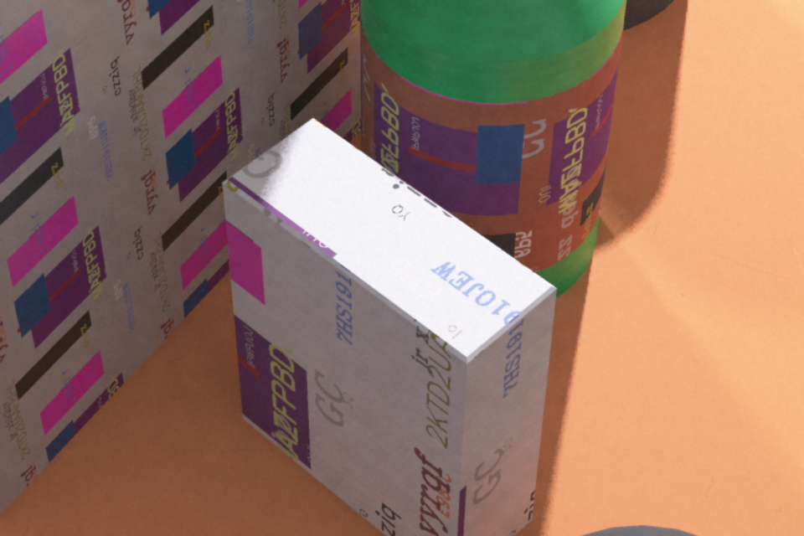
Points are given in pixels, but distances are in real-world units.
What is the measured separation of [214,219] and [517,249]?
7.6cm

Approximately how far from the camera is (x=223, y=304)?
503 millimetres

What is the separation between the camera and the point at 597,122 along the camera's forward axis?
466 mm

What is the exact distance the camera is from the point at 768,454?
0.473m

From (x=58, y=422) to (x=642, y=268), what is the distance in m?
0.157

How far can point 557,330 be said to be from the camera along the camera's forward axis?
1.634 feet

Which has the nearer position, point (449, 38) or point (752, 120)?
point (449, 38)

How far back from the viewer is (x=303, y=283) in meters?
0.413

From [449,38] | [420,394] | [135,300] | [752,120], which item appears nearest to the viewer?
[420,394]

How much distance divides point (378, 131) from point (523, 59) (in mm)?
51

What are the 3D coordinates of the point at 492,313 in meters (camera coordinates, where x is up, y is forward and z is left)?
(-0.009, 0.390, -0.018)

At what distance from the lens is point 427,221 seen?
40.6 cm

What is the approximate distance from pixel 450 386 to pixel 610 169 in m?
0.159

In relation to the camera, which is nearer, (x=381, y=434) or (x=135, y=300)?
(x=381, y=434)

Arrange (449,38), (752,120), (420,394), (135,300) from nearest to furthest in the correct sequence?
(420,394) → (449,38) → (135,300) → (752,120)

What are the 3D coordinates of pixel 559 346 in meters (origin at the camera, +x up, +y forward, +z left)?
(-0.020, 0.495, -0.040)

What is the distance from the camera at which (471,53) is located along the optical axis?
0.433 metres

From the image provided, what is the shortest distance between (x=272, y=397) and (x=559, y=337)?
0.081 meters

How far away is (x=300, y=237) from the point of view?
0.403m

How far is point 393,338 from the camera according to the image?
399 millimetres

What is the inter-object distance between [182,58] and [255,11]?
29 mm

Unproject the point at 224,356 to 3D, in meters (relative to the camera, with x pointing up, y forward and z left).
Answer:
(-0.022, 0.491, 0.045)

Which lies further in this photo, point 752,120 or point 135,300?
point 752,120
